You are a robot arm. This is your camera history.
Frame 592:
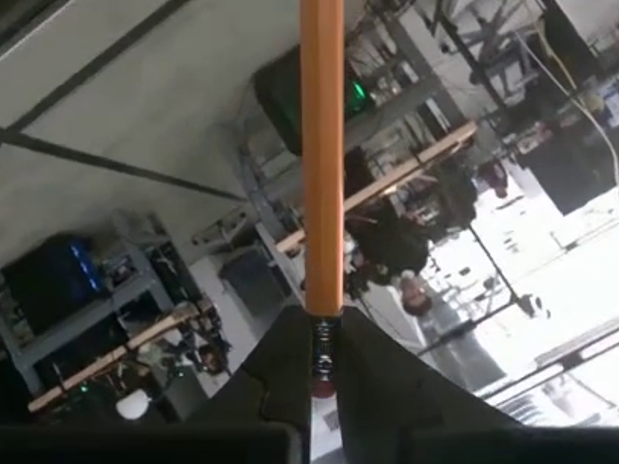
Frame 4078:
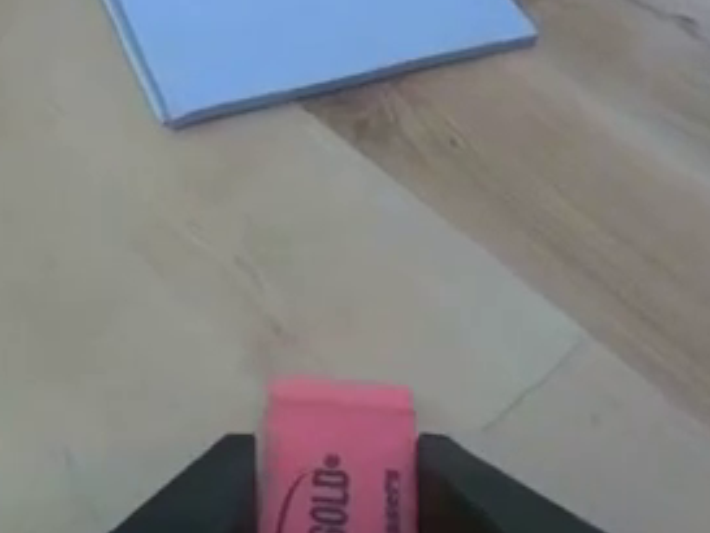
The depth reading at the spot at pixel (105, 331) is 12 cm.
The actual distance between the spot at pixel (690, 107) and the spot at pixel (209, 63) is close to 9 cm.
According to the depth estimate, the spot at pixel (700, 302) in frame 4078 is 13 cm from the camera.
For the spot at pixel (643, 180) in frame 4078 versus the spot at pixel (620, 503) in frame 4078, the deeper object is the spot at pixel (643, 180) in frame 4078.
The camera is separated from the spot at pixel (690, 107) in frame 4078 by 16 cm.
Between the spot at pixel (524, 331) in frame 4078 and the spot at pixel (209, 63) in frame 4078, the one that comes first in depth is the spot at pixel (524, 331) in frame 4078.
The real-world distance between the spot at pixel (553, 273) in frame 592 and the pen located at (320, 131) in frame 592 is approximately 356 cm.
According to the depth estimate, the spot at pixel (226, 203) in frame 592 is 469 cm from the camera.
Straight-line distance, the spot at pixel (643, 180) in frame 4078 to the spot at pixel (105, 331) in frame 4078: 9 cm.
